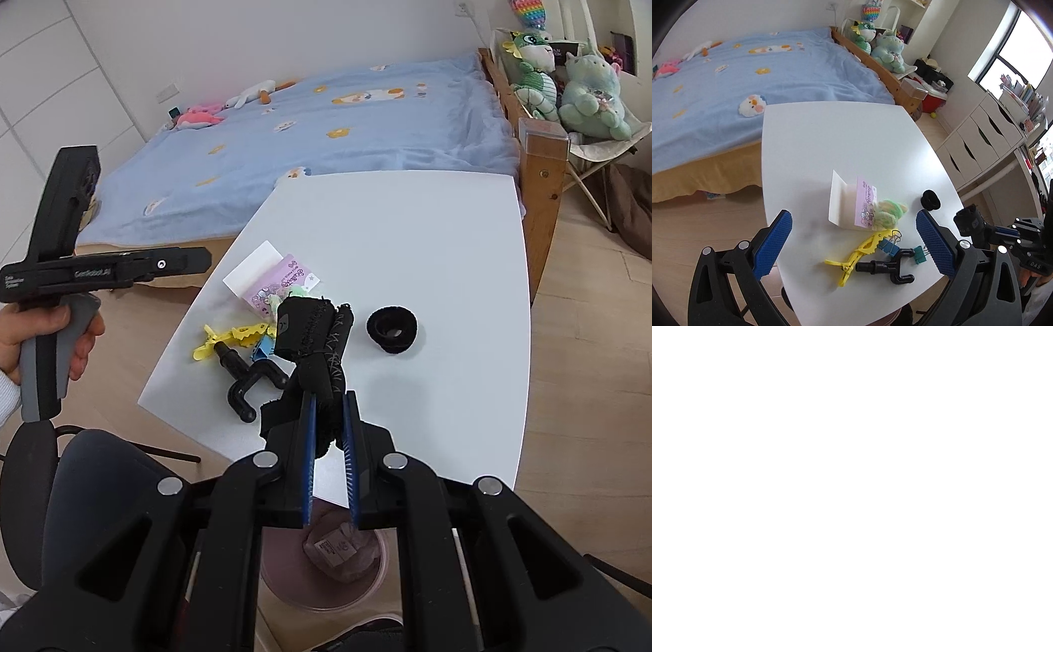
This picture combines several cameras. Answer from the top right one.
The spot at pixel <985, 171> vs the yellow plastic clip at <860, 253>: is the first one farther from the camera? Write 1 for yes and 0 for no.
1
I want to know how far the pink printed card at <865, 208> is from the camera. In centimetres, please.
Approximately 18.6 cm
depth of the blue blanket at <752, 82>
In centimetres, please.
Approximately 38.2 cm
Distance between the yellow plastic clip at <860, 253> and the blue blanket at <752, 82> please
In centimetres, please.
Approximately 57.6 cm
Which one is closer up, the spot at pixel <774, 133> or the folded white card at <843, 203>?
The folded white card at <843, 203>
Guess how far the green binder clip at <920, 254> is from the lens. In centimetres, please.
Approximately 17.8 cm
